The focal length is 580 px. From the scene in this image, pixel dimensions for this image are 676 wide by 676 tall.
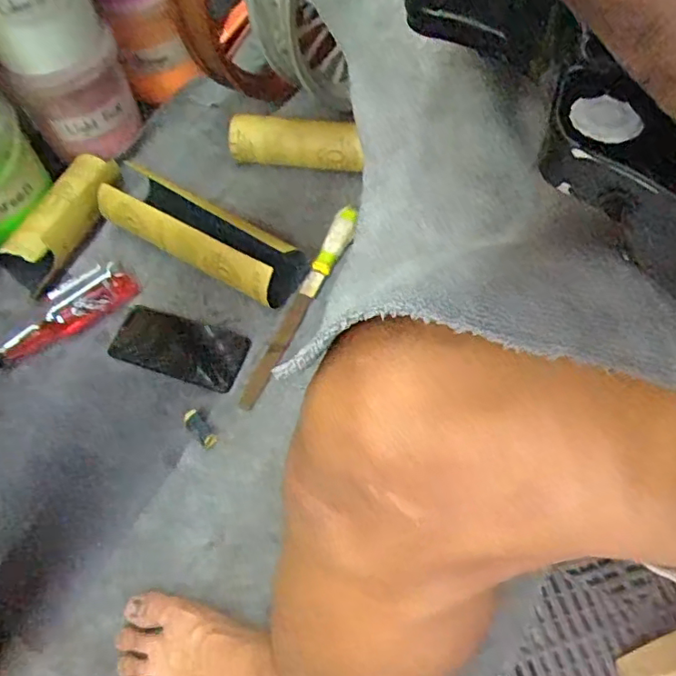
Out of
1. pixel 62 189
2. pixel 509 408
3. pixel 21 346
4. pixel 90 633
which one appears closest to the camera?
pixel 509 408

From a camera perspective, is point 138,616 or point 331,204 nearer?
point 138,616

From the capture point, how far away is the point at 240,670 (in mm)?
487

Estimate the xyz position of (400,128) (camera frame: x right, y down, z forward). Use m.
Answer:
(0.035, -0.118, 0.327)

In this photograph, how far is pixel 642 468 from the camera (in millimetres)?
163

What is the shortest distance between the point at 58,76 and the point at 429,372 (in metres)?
0.784

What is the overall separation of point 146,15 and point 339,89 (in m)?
0.283

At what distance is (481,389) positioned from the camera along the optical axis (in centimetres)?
16.6

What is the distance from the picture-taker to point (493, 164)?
28.2 cm

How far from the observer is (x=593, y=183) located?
0.573ft

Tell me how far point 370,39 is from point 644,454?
278 mm

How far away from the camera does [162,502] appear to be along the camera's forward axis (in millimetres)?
611

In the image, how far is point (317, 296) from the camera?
0.734m

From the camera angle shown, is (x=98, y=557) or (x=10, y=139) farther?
(x=10, y=139)

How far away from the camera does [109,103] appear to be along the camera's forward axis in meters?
0.834

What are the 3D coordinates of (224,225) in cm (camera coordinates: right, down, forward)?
(-14.0, -13.9, 72.0)

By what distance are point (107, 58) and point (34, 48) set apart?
95 millimetres

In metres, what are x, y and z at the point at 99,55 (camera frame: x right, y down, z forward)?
(-0.314, -0.371, 0.766)

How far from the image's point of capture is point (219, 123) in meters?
0.921

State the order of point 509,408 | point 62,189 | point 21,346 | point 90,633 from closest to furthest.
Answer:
point 509,408
point 90,633
point 21,346
point 62,189

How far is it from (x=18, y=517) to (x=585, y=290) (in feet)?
2.167

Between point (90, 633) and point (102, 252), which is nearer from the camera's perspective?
point (90, 633)

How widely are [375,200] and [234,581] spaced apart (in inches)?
17.06
